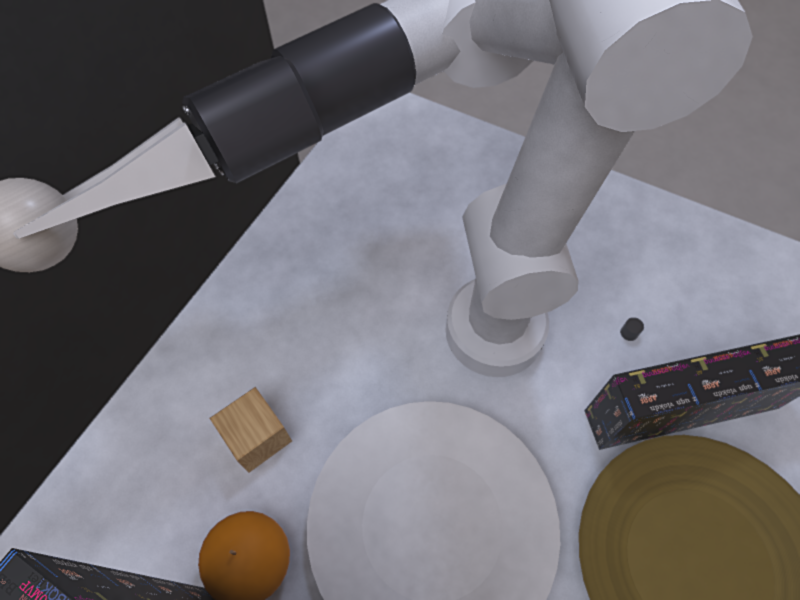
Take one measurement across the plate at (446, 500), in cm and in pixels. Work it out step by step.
Physical size: about 20.5 cm
Edges: (310, 500), (554, 500)
Size in the image = 554 - 310 = 244 px
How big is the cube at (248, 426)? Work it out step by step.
Physical size: about 6.0 cm
Edges: (232, 402), (269, 457)
Size in the image = sqrt((269 - 232)^2 + (457 - 402)^2) = 66 px
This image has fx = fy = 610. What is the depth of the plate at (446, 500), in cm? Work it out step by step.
Depth = focal length * physical size / size in the image = 610 * 20.5 / 244 = 51.2 cm
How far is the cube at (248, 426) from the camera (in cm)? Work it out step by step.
Depth = focal length * physical size / size in the image = 610 * 6.0 / 66 = 55.5 cm
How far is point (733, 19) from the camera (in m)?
0.255
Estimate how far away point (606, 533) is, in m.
0.502
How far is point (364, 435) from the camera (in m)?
0.537
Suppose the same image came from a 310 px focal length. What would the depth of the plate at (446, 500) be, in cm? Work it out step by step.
Depth = focal length * physical size / size in the image = 310 * 20.5 / 244 = 26.0 cm
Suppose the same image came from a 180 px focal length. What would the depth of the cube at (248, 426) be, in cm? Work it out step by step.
Depth = focal length * physical size / size in the image = 180 * 6.0 / 66 = 16.4 cm
